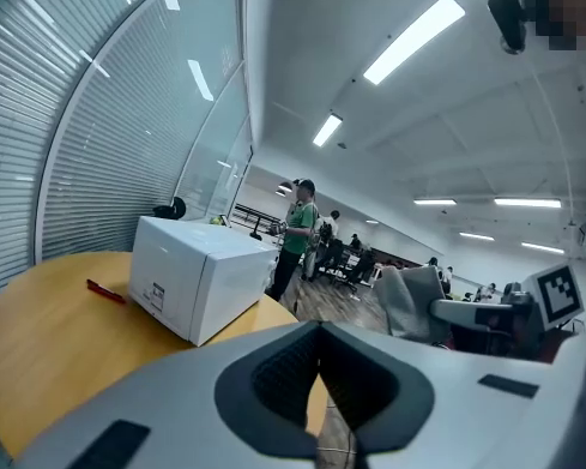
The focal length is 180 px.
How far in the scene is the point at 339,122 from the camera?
2501mm

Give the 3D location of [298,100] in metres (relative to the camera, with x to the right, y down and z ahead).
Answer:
(0.058, -2.547, 2.989)

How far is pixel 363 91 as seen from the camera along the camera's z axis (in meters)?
2.298

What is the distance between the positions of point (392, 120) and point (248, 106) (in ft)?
7.974

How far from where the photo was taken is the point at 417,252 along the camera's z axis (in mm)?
4634

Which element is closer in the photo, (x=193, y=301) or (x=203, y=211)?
(x=193, y=301)

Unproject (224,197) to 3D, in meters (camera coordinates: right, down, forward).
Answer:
(-1.229, -0.662, 3.166)

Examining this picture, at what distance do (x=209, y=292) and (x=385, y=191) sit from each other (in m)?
5.093

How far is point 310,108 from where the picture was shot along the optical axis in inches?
123.50

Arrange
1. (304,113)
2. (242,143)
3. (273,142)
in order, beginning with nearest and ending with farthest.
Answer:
(242,143) < (304,113) < (273,142)

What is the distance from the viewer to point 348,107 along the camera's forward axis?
2775 millimetres

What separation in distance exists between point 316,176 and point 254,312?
4.138 metres

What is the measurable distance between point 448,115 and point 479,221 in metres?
3.989

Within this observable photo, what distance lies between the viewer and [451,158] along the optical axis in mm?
2731

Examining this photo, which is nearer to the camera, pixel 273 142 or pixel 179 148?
pixel 179 148

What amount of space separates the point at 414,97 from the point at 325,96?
4.837 ft

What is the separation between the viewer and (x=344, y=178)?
4.407 m

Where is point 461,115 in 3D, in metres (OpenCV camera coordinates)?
(2.482, -1.830, 1.749)

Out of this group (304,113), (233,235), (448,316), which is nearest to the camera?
(448,316)

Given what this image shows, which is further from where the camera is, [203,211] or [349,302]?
[349,302]

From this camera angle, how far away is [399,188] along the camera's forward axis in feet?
14.716

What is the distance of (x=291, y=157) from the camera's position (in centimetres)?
426.4

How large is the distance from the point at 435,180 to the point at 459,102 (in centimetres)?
258.1
